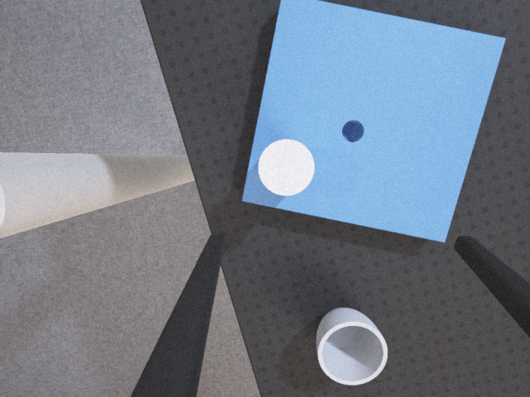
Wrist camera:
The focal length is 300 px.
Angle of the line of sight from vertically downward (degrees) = 8
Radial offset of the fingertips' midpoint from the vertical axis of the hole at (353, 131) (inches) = 2.7
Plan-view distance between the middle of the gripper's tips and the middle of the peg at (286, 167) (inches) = 1.4
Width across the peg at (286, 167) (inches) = 1.5
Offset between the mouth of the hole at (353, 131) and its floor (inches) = 0.5
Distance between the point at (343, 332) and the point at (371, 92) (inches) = 8.9
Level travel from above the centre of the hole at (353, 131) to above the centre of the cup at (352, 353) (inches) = 7.5
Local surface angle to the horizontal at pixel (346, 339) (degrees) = 0
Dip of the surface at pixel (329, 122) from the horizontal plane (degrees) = 0
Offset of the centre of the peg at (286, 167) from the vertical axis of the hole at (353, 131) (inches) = 2.6
